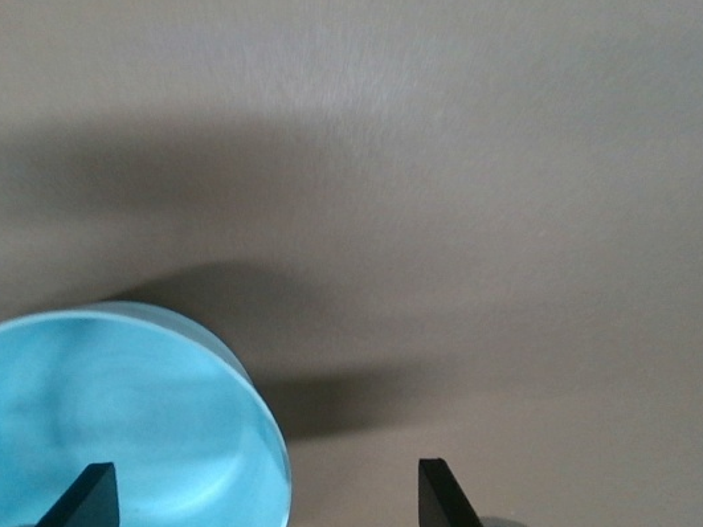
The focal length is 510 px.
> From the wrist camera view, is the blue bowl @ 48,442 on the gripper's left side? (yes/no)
yes
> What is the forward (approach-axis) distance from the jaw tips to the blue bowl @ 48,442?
3.4 cm
